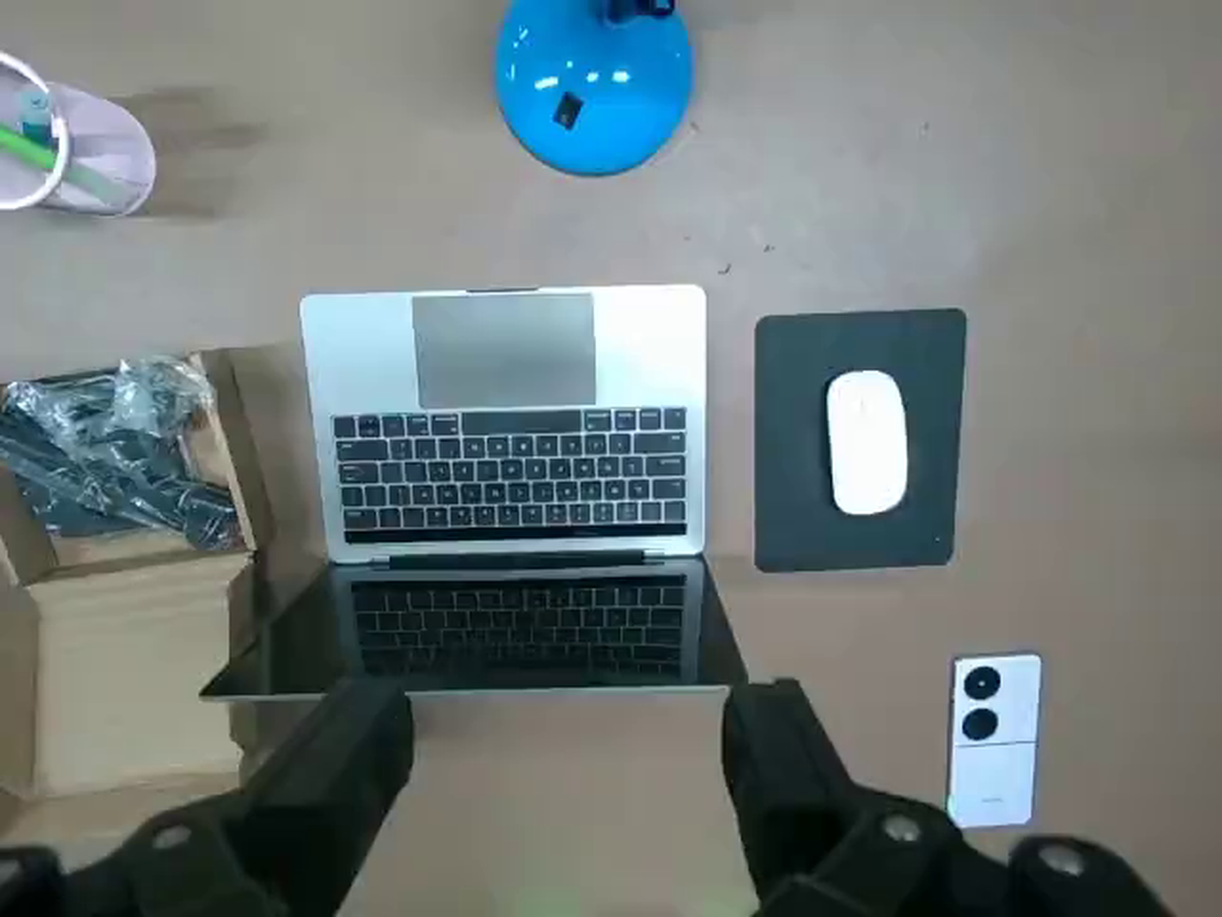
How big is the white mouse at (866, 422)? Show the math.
Actual span: about 11.2 cm
Opposite edges: (863, 370), (872, 513)
Span in pixels = sqrt((872 - 863)^2 + (513 - 370)^2) = 143 px
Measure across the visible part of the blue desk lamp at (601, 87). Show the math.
Actual span: about 13.5 cm
Opposite edges: (497, 87), (690, 87)
Span in pixels = 690 - 497 = 193 px
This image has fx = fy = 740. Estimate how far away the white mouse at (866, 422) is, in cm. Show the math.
Depth = focal length * actual span / span in pixels = 740 * 11.2 / 143 = 58.0 cm
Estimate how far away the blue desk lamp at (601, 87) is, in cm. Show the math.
Depth = focal length * actual span / span in pixels = 740 * 13.5 / 193 = 51.8 cm
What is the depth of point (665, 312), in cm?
55.8
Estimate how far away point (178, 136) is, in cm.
53.1
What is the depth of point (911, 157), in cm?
53.6
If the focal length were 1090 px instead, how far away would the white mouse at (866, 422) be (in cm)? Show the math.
Depth = focal length * actual span / span in pixels = 1090 * 11.2 / 143 = 85.4 cm
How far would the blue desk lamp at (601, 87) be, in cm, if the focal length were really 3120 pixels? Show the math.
Depth = focal length * actual span / span in pixels = 3120 * 13.5 / 193 = 218.2 cm
